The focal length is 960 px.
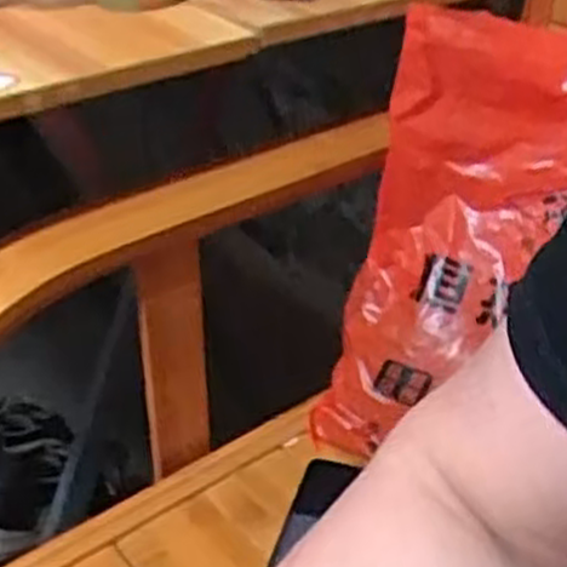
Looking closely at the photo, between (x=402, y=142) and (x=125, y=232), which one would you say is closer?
(x=125, y=232)

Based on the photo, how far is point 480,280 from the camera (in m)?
0.718

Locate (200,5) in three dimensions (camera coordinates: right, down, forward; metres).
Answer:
(-0.059, -0.198, 0.678)

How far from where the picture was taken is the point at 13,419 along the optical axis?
1.127 meters

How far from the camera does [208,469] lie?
73.2cm

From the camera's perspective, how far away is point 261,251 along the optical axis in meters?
1.288

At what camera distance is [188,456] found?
29.88 inches

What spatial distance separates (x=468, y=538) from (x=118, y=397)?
725 mm

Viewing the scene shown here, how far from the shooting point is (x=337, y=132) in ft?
2.397

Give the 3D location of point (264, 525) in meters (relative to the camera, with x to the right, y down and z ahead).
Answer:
(-0.013, 0.173, 0.704)

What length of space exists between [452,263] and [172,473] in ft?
0.875

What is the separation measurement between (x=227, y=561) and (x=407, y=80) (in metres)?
0.364

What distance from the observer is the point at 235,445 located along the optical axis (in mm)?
743

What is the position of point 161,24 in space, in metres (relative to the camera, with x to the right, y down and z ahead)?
(-0.084, -0.178, 0.657)

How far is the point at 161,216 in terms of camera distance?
0.649 metres

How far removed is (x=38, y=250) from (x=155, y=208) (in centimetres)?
8.8

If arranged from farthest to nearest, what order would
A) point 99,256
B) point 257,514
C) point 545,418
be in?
1. point 257,514
2. point 99,256
3. point 545,418

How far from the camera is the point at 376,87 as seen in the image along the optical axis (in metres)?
1.284

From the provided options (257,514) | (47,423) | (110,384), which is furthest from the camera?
(47,423)

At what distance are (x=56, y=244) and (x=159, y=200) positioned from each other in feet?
0.285

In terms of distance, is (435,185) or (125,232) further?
(435,185)

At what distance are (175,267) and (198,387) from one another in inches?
4.61

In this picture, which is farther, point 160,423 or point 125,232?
point 160,423
